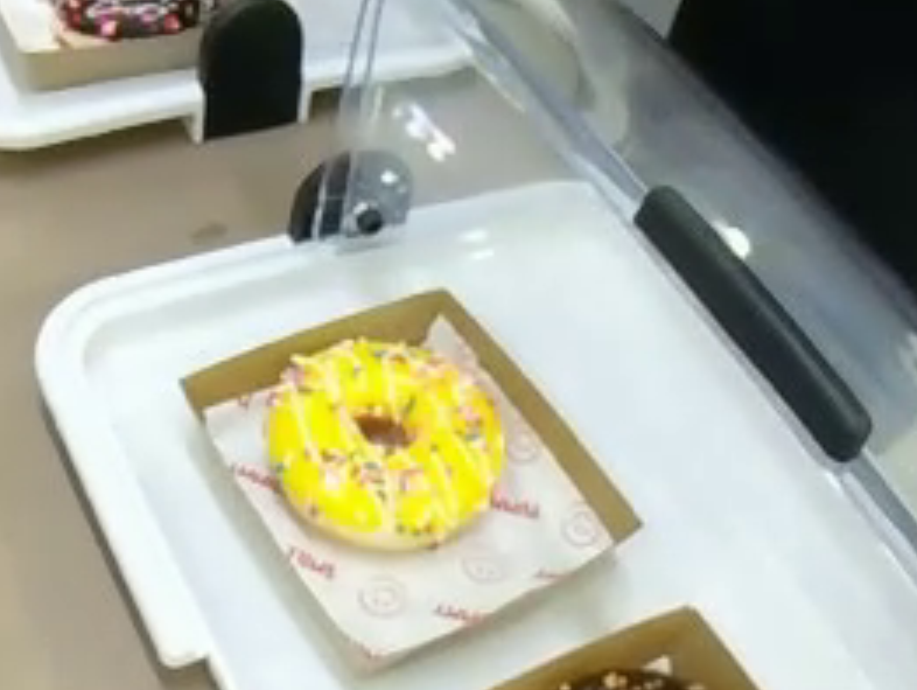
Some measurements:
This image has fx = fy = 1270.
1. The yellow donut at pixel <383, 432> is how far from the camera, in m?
0.495 metres
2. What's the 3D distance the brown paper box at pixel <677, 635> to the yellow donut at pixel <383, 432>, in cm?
13.7 centimetres
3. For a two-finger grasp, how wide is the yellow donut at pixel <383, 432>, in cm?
9.1 centimetres
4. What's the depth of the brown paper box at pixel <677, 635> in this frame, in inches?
18.1 inches
